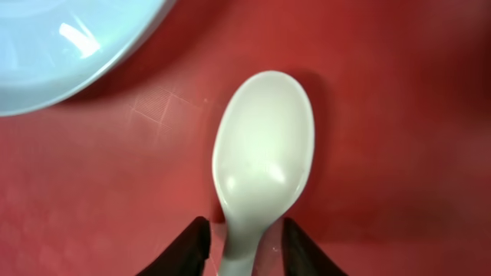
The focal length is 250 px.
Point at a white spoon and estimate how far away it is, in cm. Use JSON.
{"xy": [263, 150], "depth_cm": 8.2}
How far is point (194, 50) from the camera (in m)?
0.091
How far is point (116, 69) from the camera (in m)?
0.098
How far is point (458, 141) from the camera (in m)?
0.081
